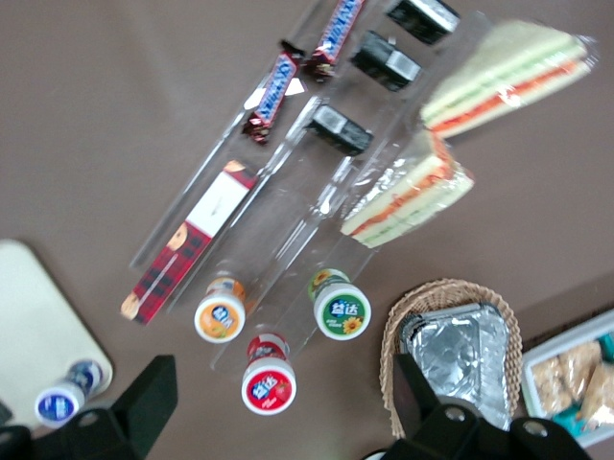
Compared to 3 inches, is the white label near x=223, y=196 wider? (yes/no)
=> No.
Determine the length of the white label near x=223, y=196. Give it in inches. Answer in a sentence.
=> Judging from the image, the white label near x=223, y=196 is about 2.9 inches long.
